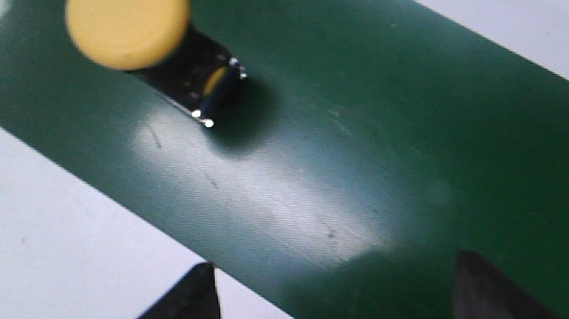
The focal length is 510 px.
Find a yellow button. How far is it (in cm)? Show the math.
Pixel: (126, 7)
Endpoints: (66, 11), (189, 11)
Span in the image = 189 - 66 = 123 px
Physical span ≈ 3.3 cm
Depth = focal length · physical span / span in the image = 510 · 3.3 / 123 = 13.7 cm
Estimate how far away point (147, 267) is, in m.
0.288
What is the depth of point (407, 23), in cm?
23.3
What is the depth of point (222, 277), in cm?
28.4
